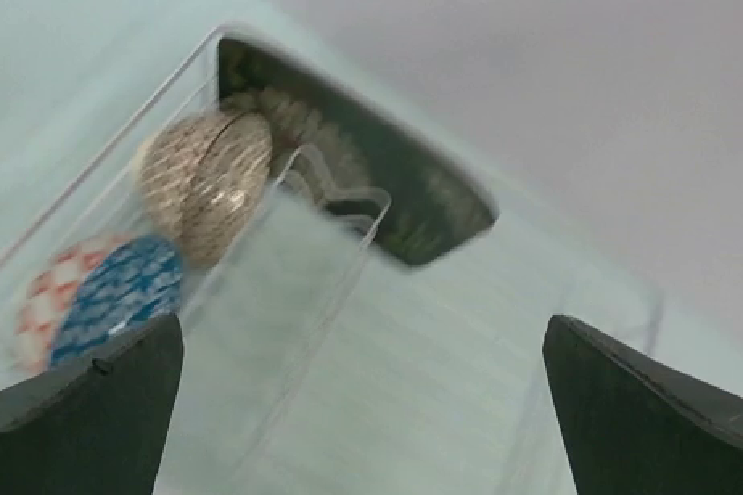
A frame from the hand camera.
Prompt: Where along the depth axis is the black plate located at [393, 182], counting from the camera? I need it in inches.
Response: around 16.1 inches

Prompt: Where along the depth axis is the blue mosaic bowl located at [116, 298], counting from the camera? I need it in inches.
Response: around 14.4 inches

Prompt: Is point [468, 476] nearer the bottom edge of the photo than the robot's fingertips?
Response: yes

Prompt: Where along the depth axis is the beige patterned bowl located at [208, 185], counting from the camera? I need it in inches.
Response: around 17.2 inches

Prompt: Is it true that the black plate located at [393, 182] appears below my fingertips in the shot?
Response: no

